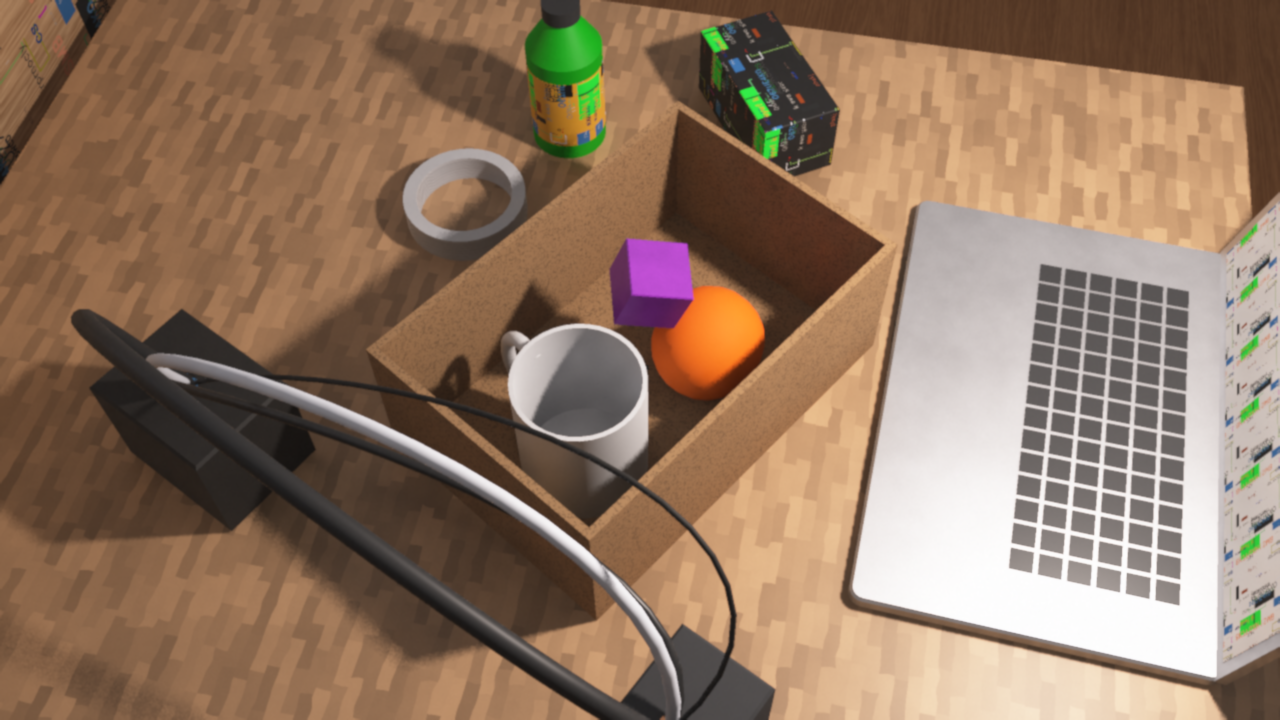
Operator: Checking: how far is the laptop at (x=1082, y=444) from my camera right now?
Robot: Approximately 93.1cm.
Operator: Now find how far the cube at (x=650, y=283) is from the surface at (x=1059, y=288).
Robot: The distance is about 34.0cm.
Operator: Tell me if the cube at (x=650, y=283) is nearer to the camera than 170cm. Yes or no?
Robot: Yes.
Operator: Along the viewing direction, how far away is the box at (x=768, y=93)?
Robot: I'd say 105.1cm.
Operator: So how far away from us is the surface at (x=652, y=634) in this picture?
Robot: That's 64.9cm.
